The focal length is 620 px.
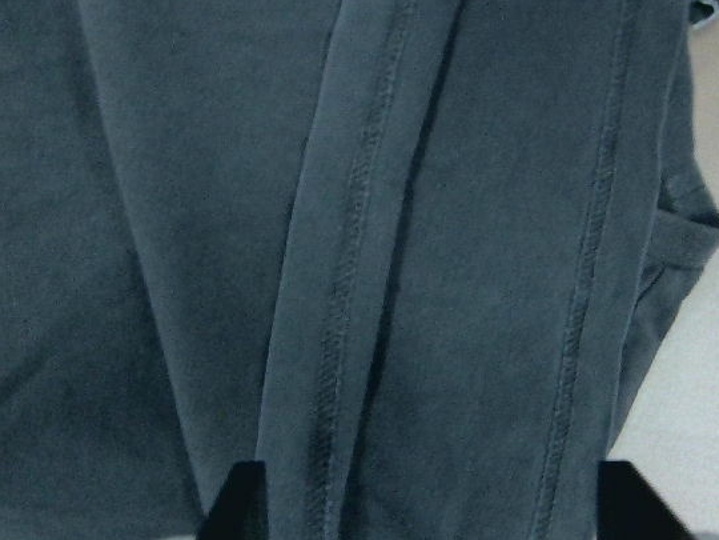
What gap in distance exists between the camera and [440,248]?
0.591 ft

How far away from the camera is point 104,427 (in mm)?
191

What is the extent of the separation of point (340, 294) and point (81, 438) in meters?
0.090

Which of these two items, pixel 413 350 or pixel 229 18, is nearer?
pixel 413 350

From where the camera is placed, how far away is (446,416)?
0.568 ft

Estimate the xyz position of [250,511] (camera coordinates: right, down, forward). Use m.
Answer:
(-0.021, 0.048, 0.125)

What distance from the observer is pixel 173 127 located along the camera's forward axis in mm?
196

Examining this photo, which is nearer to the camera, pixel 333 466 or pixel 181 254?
pixel 333 466

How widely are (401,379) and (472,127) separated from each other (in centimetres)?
8.1

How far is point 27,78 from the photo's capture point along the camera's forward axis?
20.8 cm

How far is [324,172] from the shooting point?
7.22 inches

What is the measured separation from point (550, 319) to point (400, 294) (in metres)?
0.045

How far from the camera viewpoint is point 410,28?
18.6cm

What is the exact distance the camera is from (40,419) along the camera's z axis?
0.618ft

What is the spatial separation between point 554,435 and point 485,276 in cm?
4.8

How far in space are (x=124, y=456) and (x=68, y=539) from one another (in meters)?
0.027

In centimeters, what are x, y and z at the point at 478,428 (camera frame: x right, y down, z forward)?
(3.3, 4.4, 17.2)

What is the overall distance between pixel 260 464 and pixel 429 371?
0.186 ft

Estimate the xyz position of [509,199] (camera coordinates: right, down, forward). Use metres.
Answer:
(0.046, -0.022, 0.186)

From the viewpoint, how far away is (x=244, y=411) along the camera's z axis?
183 mm
